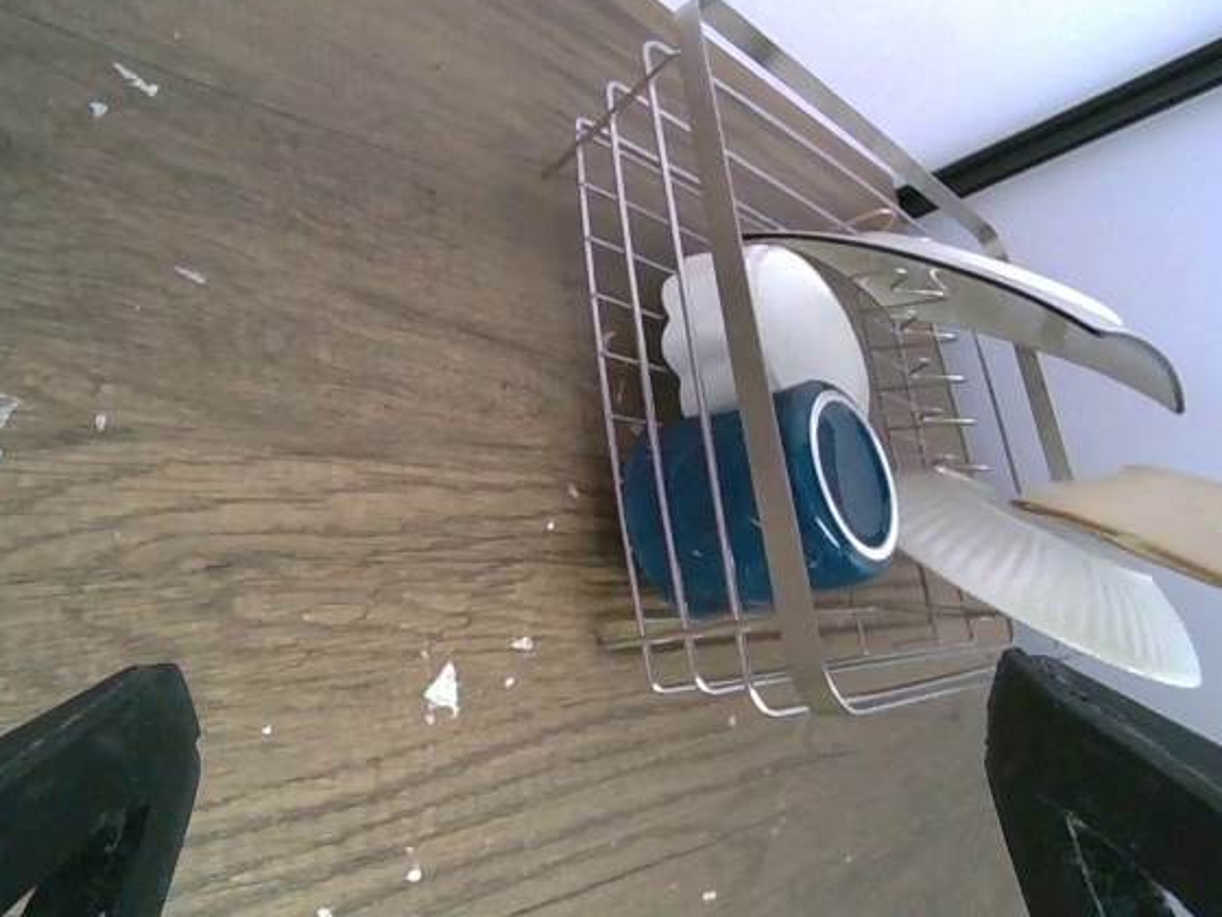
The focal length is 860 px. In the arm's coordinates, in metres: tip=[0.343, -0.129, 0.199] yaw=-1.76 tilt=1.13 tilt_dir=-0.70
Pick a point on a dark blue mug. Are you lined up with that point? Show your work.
Dark blue mug: at (743, 503)
Going straight down, the gripper lands at: (46, 781)
Gap right in the image ≈ 0.192 m
Gap up in the image ≈ 0.102 m
Image right, in the arm's axes = (cos(yaw), sin(yaw)) = (cos(-1.76), sin(-1.76)) = (-0.188, -0.982)
Image up, in the arm's axes = (-sin(yaw), cos(yaw)) = (0.982, -0.188)
Move = gap right × image right + gap up × image up = 0.192 × (-0.188, -0.982) + 0.102 × (0.982, -0.188) = (0.064, -0.208) m
New position = tip + move = (0.343, -0.129) + (0.064, -0.208) = (0.407, -0.337) m
Distance to move = √(0.064² + (-0.208)²) = 0.218 m
Lined up (within 0.02 m)? 0.218 ≥ 0.02, so no
